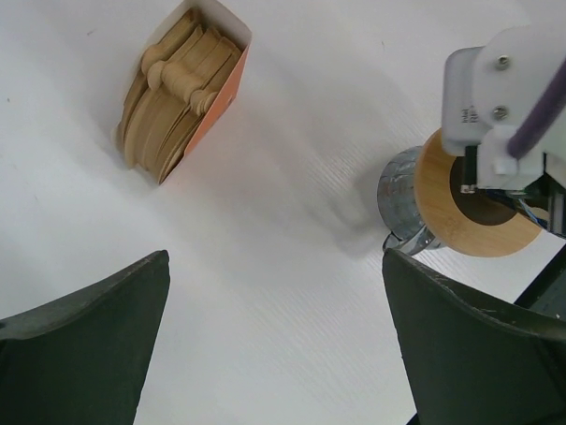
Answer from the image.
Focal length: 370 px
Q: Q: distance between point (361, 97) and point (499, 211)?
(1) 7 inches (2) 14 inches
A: 1
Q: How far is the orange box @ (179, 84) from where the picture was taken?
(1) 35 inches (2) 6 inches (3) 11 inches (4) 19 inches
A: 3
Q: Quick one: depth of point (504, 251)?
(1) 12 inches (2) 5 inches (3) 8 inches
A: 1
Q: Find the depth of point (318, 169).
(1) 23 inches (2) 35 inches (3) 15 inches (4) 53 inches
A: 3
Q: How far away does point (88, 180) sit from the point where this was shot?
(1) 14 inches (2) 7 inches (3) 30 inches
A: 1
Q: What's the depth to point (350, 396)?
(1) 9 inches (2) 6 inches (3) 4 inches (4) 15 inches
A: 4
